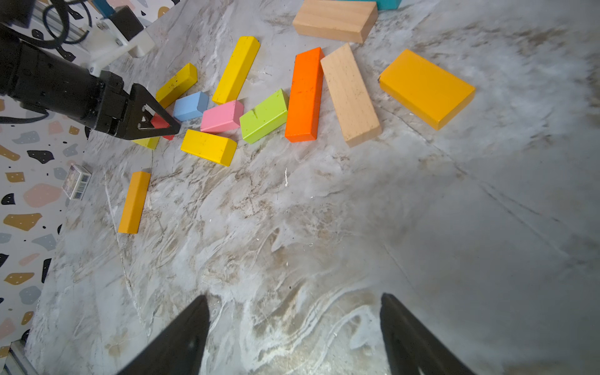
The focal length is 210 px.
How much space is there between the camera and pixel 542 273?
0.374ft

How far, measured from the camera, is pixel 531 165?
126 mm

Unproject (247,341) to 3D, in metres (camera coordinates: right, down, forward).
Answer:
(-0.044, 0.131, 0.191)

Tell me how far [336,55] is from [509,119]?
0.457 ft

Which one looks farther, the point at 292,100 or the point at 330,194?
the point at 292,100

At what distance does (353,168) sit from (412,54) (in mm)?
93

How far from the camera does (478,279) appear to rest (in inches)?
4.96

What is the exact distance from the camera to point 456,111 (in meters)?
0.14

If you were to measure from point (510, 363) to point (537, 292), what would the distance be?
3.8cm

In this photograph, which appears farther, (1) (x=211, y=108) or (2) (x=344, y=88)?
(1) (x=211, y=108)

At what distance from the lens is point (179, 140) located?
325 millimetres

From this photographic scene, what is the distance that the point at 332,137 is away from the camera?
196 millimetres

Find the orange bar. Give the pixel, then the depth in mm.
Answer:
(305, 94), 205 mm

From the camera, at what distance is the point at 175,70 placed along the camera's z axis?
386 millimetres

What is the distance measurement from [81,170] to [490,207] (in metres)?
0.69

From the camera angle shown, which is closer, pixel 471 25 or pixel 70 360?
pixel 471 25

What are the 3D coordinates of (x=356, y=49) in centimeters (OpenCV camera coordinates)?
(6.0, -12.4, 20.6)

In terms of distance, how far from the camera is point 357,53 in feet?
0.67
